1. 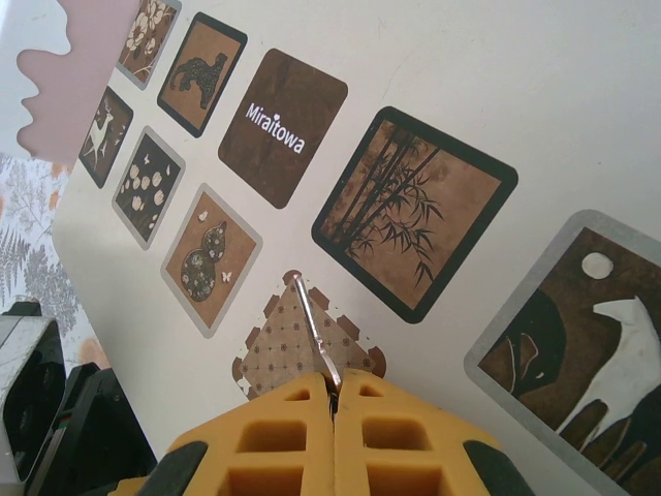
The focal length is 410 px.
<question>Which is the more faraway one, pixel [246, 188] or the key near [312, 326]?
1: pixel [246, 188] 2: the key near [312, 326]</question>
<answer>1: pixel [246, 188]</answer>
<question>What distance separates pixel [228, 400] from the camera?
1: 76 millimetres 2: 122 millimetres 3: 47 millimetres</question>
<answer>2: 122 millimetres</answer>
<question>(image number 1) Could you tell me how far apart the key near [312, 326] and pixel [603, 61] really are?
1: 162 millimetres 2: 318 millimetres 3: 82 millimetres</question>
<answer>3: 82 millimetres</answer>
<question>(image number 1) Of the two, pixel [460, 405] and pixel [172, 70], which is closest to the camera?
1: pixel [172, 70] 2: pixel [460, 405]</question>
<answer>2: pixel [460, 405]</answer>
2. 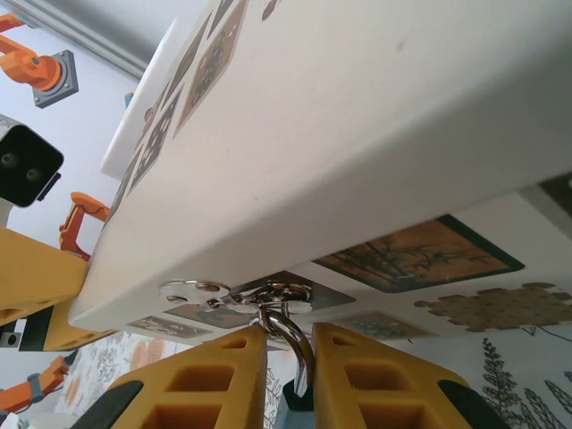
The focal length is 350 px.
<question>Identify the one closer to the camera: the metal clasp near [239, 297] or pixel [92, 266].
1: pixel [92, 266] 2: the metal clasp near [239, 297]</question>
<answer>2: the metal clasp near [239, 297]</answer>
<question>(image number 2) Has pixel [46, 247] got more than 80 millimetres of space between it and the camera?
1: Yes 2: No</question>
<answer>1: Yes</answer>
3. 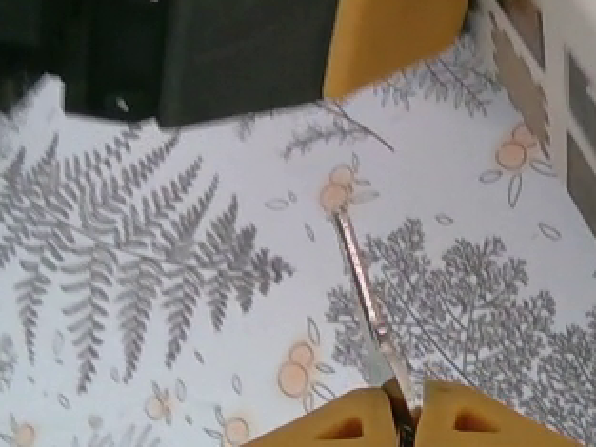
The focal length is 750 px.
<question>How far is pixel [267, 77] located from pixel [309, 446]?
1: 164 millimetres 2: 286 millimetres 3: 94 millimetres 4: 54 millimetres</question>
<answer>3: 94 millimetres</answer>
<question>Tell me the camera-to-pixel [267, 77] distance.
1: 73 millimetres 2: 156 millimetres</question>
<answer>2: 156 millimetres</answer>
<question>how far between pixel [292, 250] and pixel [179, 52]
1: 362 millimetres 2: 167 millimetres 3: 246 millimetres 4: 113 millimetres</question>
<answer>4: 113 millimetres</answer>
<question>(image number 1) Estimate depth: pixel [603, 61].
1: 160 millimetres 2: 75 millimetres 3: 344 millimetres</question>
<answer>2: 75 millimetres</answer>
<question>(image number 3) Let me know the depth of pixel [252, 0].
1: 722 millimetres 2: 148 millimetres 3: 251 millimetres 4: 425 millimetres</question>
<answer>2: 148 millimetres</answer>
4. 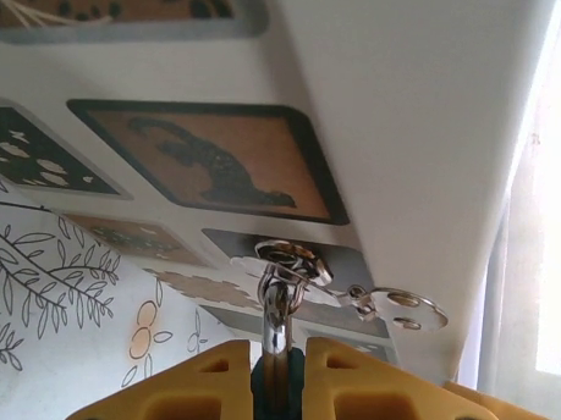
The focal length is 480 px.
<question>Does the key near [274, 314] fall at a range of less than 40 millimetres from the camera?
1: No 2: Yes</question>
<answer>1: No</answer>
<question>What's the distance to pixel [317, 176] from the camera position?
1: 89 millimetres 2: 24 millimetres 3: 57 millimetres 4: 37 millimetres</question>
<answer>3: 57 millimetres</answer>
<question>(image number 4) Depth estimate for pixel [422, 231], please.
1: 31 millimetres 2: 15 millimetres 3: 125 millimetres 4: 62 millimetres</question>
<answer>4: 62 millimetres</answer>
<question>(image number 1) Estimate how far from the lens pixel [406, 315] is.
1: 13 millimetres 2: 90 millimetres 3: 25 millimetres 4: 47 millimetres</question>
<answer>2: 90 millimetres</answer>
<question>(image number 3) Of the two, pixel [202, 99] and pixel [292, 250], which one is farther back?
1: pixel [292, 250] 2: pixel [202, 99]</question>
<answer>1: pixel [292, 250]</answer>
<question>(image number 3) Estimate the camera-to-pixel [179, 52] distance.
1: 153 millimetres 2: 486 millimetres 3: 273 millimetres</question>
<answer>1: 153 millimetres</answer>
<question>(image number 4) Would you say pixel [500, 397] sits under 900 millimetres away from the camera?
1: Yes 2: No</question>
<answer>1: Yes</answer>
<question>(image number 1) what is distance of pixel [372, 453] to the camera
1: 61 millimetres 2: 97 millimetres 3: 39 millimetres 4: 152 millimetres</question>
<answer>1: 61 millimetres</answer>
